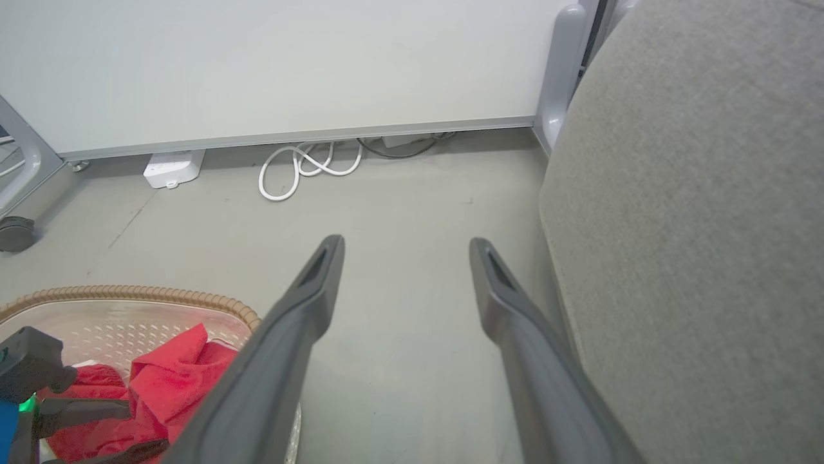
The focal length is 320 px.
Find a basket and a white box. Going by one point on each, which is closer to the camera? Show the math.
Basket: pixel (161, 296), depth ≈ 25.4 cm
White box: pixel (173, 169), depth ≈ 59.9 cm
Comparison: 25.4 < 59.9
Closer to the camera: basket
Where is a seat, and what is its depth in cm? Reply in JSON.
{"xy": [695, 225], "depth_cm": 12.9}
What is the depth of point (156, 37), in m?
0.438
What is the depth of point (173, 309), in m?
0.261
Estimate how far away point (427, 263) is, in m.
0.449
